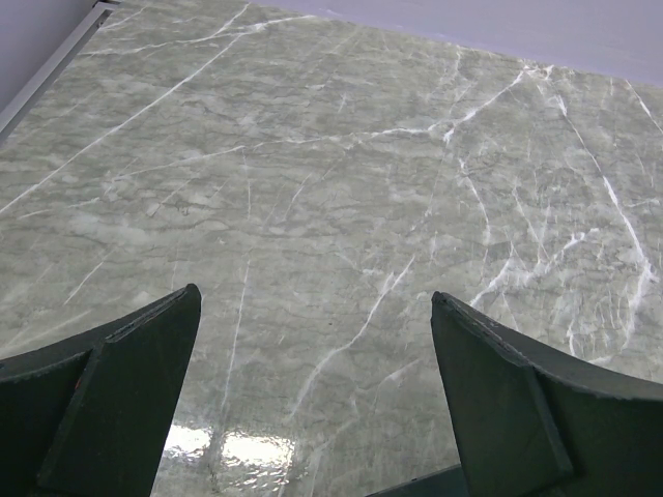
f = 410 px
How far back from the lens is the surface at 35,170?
The surface at 35,170 sits about 269 mm away.
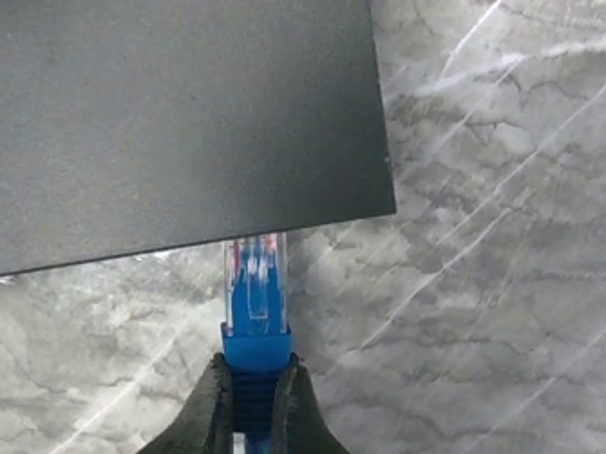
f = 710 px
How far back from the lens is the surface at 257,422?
The surface at 257,422 sits about 106 mm away.
